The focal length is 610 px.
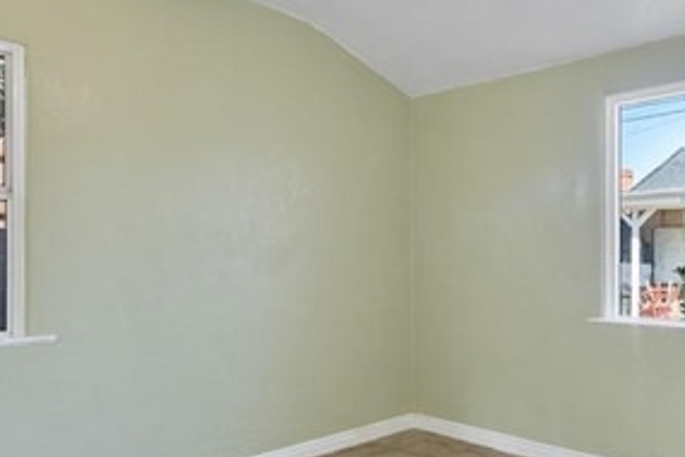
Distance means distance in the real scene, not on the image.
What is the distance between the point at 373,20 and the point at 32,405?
2.82 metres

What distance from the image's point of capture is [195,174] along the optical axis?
140 inches

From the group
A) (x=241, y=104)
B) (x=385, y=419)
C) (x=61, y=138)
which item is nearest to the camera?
(x=61, y=138)

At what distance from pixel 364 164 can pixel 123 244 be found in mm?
1778

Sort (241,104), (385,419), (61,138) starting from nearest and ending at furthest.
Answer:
(61,138) < (241,104) < (385,419)

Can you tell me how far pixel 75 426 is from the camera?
310 cm

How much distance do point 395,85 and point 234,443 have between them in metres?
2.76

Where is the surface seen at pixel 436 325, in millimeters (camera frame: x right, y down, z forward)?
(739, 744, 4502)

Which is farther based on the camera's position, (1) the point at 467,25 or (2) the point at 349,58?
(2) the point at 349,58

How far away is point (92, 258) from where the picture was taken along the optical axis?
3198mm

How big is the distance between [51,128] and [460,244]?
2.63 metres

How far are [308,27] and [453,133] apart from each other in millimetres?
1234

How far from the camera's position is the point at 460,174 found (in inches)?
172

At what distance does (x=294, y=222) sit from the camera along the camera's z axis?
400cm

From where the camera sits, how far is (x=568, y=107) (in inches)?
147

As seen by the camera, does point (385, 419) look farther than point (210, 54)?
Yes

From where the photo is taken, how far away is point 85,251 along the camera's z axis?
10.4 feet

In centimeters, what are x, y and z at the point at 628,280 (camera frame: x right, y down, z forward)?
(177, 32, 352)

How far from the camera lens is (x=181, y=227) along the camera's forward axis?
11.5 ft

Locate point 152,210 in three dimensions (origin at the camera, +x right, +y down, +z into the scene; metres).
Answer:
(-0.98, -0.09, 3.40)

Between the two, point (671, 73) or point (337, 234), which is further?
point (337, 234)

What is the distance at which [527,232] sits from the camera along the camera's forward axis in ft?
12.9

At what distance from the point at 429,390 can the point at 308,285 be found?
4.33 ft
